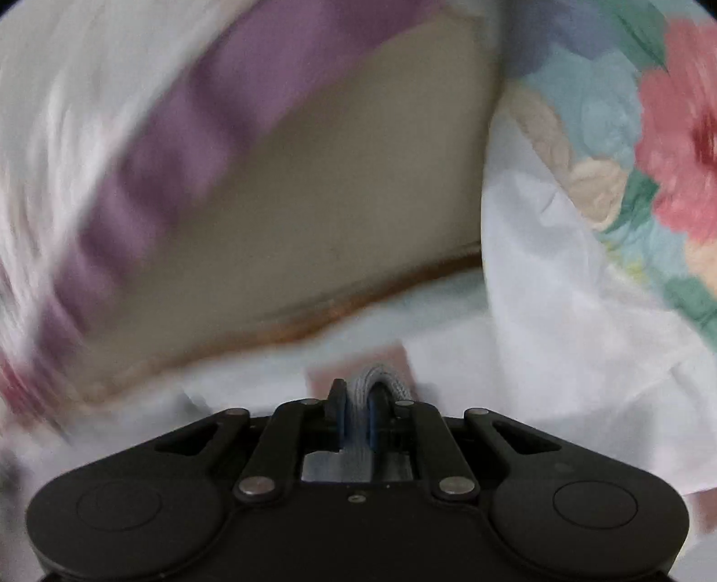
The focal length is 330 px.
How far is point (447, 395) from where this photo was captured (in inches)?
7.20

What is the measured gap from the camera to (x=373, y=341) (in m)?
0.223

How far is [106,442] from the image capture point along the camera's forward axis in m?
0.236

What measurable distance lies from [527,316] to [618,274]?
0.072 meters

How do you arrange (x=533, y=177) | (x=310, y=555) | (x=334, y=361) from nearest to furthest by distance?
(x=310, y=555), (x=533, y=177), (x=334, y=361)

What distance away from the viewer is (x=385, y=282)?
0.814ft

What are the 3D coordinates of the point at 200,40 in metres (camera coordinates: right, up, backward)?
(-0.061, 0.099, -0.092)

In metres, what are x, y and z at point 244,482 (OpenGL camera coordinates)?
(-0.022, -0.036, -0.053)

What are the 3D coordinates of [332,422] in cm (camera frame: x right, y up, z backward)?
(-0.7, -3.7, -8.8)

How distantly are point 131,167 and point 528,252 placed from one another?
0.217 meters

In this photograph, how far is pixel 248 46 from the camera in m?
0.096

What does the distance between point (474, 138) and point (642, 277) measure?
0.448 ft

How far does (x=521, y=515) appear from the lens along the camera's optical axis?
0.141 feet

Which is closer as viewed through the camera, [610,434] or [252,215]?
[610,434]

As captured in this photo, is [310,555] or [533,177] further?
[533,177]

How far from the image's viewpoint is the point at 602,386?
0.461ft

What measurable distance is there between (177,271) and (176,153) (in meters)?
0.102

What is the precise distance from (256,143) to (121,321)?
195 mm

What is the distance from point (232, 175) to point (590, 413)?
0.228m

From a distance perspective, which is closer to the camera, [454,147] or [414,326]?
[454,147]

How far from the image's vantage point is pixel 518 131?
15.1 cm

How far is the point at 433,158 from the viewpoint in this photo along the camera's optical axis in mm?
186

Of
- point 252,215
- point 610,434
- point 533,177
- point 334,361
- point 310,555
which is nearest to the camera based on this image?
point 310,555
